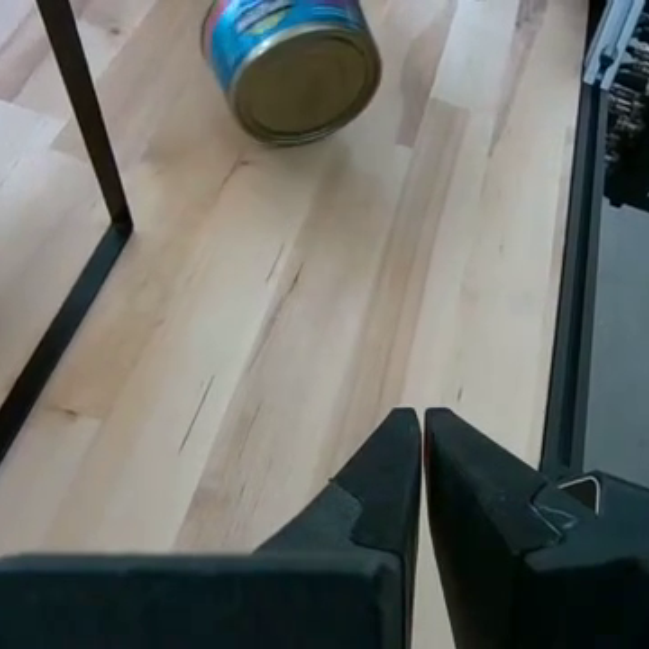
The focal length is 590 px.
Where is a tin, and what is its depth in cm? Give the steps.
Pixel: (289, 47)
Edge pixels: (215, 73), (379, 73)
Apparent span = 379 - 215 = 164 px
Physical span: about 7.8 cm
Distance from the camera = focal length * physical span / apparent span = 590 * 7.8 / 164 = 28.1 cm
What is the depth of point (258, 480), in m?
0.236
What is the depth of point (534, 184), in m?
0.339
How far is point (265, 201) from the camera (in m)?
0.298
